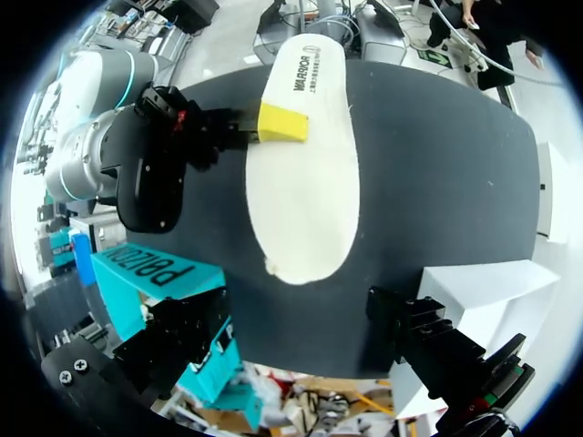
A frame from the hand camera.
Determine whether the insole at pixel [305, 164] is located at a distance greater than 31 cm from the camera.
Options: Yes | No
No
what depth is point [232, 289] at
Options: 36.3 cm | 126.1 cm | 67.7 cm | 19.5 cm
36.3 cm
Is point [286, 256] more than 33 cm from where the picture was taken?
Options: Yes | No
No
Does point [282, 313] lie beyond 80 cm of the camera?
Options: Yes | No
No
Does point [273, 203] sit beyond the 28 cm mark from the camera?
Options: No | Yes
No
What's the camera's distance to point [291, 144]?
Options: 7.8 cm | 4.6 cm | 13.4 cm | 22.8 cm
13.4 cm
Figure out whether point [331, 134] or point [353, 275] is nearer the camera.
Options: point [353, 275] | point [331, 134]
point [331, 134]
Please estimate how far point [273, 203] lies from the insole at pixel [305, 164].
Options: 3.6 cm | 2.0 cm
3.6 cm
